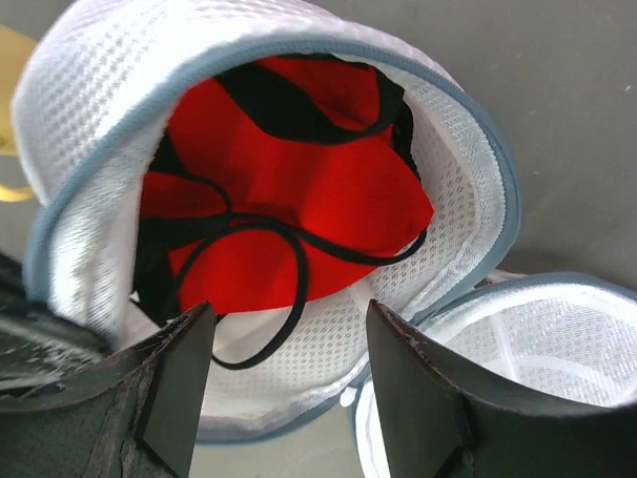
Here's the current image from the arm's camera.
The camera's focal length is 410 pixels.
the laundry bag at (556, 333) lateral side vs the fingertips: Right.
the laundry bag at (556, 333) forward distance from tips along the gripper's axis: 1.2 centimetres.
